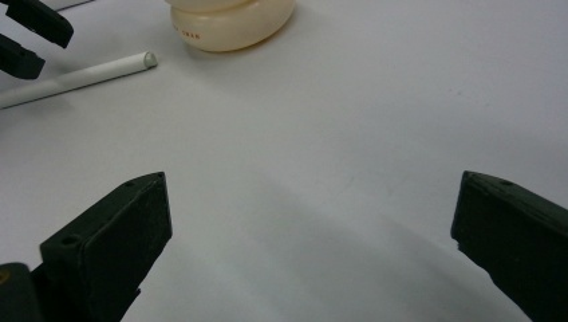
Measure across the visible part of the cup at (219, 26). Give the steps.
Physical size ≈ 8.1 cm
Opposite edges: (174, 26), (283, 26)
Size in the image = 283 - 174 = 109 px
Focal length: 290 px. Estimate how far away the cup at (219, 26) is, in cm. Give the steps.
Distance = focal length * physical size / size in the image = 290 * 8.1 / 109 = 21.6 cm
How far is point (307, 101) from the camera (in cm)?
17.7
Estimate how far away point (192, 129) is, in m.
0.183
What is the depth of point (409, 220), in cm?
12.3
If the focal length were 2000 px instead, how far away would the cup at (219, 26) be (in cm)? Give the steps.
Distance = focal length * physical size / size in the image = 2000 * 8.1 / 109 = 148.6 cm
